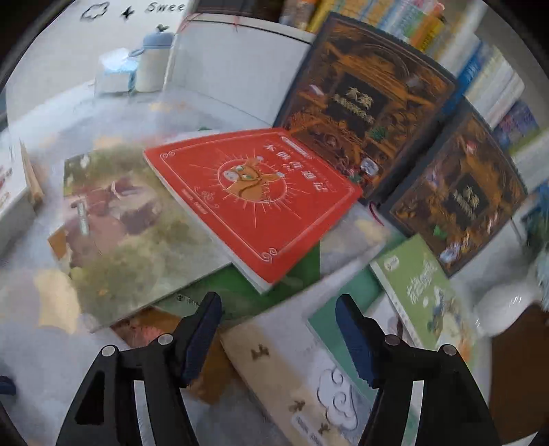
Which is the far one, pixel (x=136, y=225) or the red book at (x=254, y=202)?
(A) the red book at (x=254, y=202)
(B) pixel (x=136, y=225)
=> A
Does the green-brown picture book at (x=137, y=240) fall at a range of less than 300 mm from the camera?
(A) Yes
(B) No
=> A
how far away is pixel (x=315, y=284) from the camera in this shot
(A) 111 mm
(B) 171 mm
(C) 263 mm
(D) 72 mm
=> B
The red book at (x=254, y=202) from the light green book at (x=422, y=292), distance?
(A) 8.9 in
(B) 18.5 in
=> A
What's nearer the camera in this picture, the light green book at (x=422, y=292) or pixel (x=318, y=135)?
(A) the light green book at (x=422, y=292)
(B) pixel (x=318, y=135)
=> A
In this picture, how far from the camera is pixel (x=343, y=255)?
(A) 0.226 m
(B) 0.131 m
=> A
